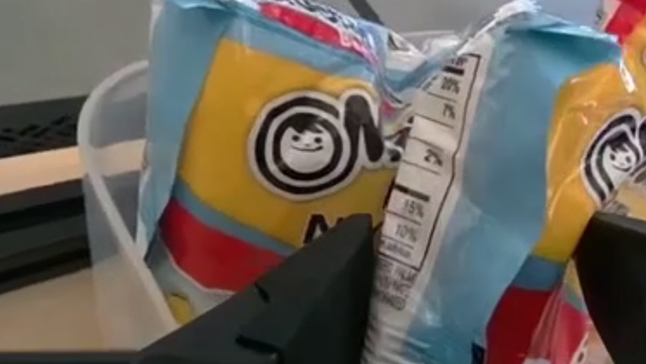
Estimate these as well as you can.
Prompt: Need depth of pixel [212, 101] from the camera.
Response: Around 11.0 cm.

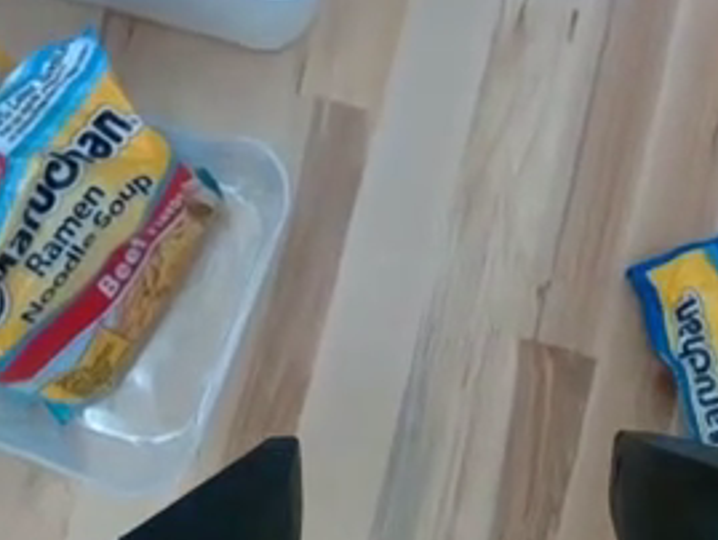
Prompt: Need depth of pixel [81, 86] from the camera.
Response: Around 29.8 cm.

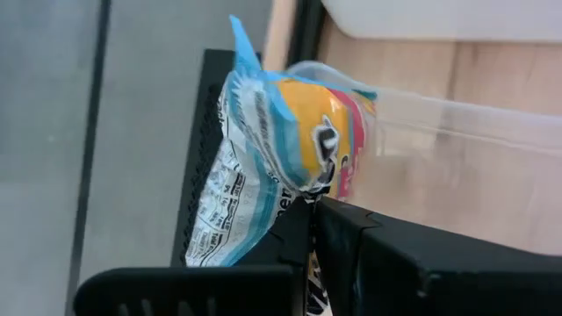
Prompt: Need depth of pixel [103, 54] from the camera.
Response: Around 146.3 cm.

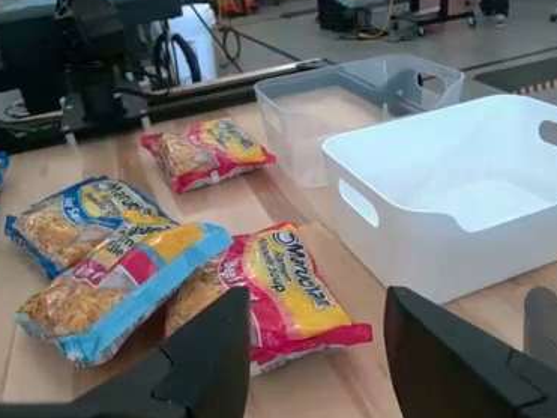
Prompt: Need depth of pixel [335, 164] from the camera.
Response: Around 35.3 cm.

